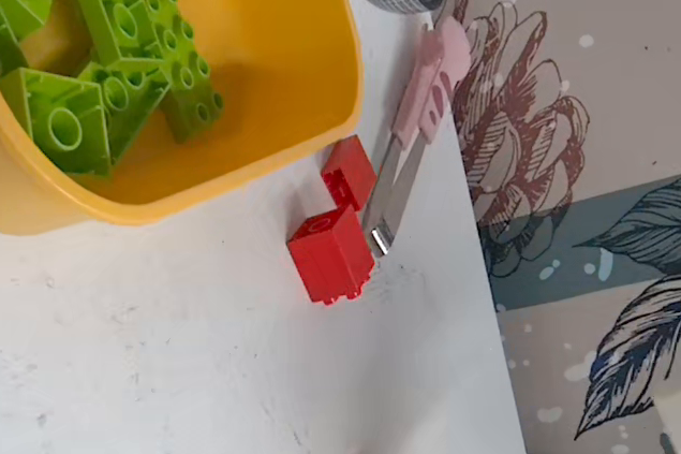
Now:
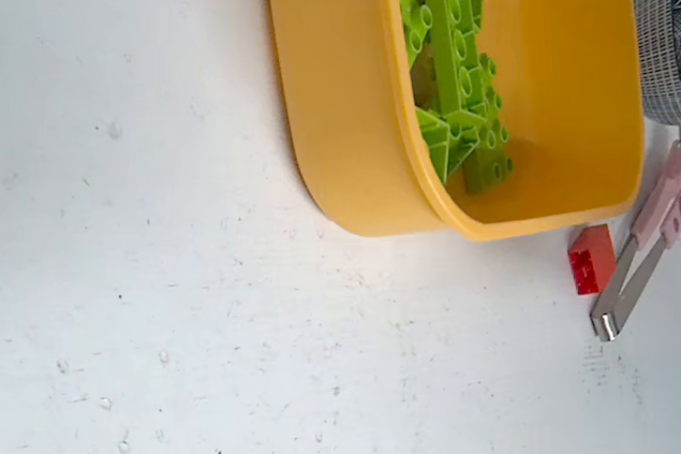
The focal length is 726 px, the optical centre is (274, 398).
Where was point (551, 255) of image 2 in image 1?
[302, 183]
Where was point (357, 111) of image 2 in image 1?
out of view
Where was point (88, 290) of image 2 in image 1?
out of view
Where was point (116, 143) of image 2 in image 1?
out of view
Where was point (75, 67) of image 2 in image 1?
out of view
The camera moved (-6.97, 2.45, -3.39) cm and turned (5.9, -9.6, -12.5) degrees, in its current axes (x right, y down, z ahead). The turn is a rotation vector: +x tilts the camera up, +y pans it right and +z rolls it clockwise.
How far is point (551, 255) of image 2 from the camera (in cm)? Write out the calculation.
In image 1: (302, 183)
Lens distortion: small, but non-square pixels can throw off triangulation
Estimated depth: about 46.9 cm
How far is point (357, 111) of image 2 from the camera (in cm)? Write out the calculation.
In image 1: out of view, so can't triangulate
Estimated depth: about 25.5 cm
